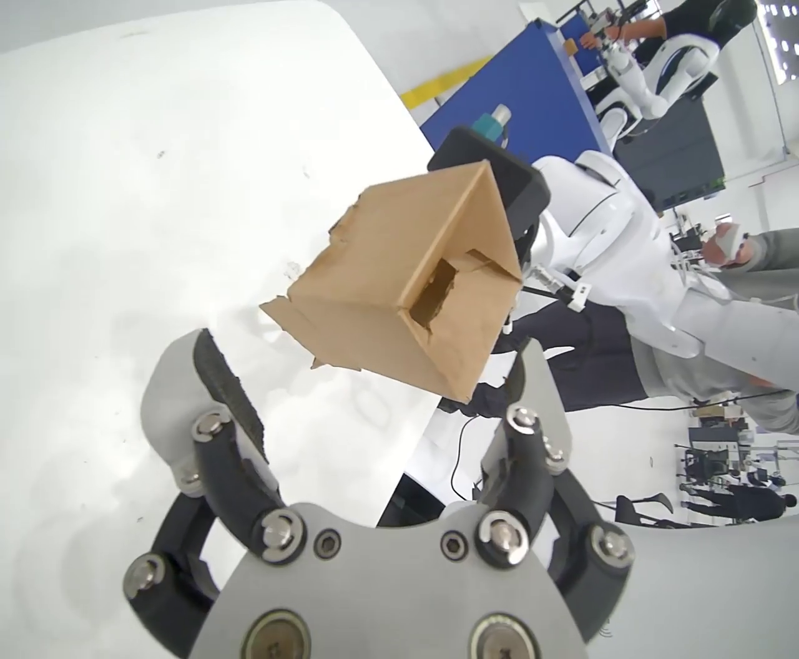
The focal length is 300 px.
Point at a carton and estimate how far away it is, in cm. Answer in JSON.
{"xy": [414, 284], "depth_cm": 10.8}
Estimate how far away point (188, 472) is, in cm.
7.8
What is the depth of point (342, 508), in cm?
33.7
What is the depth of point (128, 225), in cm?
25.6
